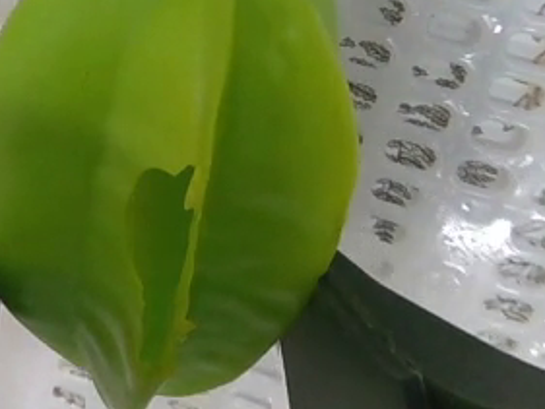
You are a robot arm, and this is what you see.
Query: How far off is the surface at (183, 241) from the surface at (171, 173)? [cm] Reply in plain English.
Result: About 1.1 centimetres apart.
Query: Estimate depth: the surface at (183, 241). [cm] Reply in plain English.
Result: The depth is 10.2 centimetres.
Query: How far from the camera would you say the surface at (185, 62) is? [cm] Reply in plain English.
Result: Estimated at 9.2 centimetres.
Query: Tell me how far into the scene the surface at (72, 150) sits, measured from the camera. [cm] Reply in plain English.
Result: I'd estimate 9.7 centimetres.
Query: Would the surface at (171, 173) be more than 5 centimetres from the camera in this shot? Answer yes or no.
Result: Yes
